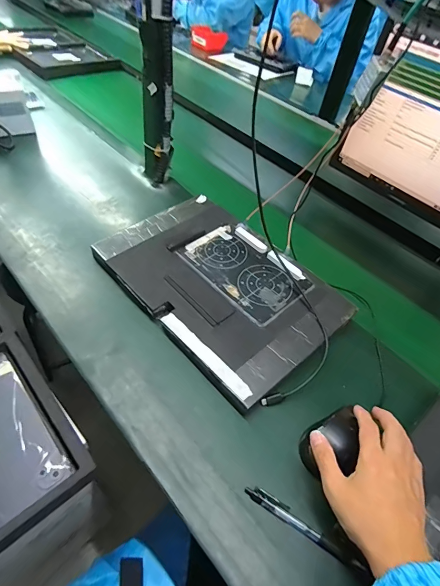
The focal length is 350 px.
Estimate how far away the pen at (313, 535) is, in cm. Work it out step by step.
Opposite edges: (247, 487), (366, 571)
Physical span across the line of sight ≈ 16.1 cm
Span in pixels = √((366 − 247)² + (571 − 487)²) = 146 px
Depth = focal length × physical span / span in pixels = 350 × 16.1 / 146 = 38.6 cm
